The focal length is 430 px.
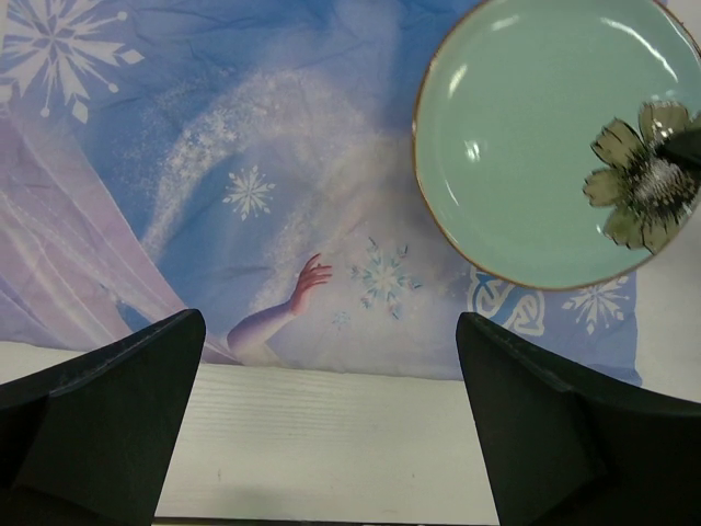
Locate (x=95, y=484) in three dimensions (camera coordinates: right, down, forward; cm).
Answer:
(-5.1, 4.4, 8.6)

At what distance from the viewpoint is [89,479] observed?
8.4cm

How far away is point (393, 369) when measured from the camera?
368 millimetres

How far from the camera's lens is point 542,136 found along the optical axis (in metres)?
0.28

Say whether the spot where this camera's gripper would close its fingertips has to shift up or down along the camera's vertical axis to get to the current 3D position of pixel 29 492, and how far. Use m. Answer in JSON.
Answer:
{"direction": "down", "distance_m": 0.019}

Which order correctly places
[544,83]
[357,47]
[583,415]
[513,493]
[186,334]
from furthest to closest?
[357,47]
[544,83]
[186,334]
[513,493]
[583,415]

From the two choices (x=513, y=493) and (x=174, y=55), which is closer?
(x=513, y=493)

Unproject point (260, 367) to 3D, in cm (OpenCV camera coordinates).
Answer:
(-7.1, 8.1, 35.2)

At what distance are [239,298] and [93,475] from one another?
0.26 m

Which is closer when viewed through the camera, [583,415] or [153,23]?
[583,415]

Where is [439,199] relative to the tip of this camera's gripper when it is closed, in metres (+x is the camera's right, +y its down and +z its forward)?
(0.065, -0.061, 0.122)

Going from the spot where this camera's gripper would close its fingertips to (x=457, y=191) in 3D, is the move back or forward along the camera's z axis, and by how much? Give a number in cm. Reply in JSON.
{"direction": "forward", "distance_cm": 12.5}

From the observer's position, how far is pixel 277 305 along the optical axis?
351 mm

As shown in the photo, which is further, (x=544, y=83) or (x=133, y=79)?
(x=133, y=79)

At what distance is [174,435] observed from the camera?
126mm

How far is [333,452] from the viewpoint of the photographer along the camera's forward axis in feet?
1.19

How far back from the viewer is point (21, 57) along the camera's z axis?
0.33 metres

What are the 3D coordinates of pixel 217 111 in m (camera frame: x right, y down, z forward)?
(-0.105, -0.129, 0.348)

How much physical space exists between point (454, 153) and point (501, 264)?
0.08 m

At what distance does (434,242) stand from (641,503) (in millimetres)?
323

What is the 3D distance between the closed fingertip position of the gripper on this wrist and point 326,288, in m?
0.21

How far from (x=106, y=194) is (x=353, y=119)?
0.21 meters

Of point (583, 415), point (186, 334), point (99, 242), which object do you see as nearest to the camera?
point (583, 415)

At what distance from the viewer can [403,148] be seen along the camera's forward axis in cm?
37.3

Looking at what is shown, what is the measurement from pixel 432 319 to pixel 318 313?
0.10 metres

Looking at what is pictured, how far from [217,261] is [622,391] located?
31.0cm

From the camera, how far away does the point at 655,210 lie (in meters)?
0.27
